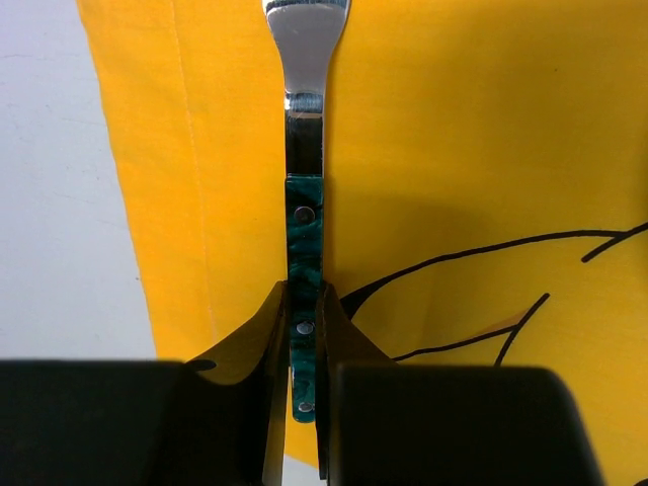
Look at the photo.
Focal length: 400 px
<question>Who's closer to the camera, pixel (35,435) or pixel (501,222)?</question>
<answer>Pixel (35,435)</answer>
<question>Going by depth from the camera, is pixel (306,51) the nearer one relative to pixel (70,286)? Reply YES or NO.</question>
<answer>YES</answer>
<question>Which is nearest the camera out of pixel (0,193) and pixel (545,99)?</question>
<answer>Pixel (545,99)</answer>
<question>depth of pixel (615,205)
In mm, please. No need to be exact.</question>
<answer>Around 98 mm</answer>
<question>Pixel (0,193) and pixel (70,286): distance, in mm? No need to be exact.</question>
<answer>Around 64 mm</answer>
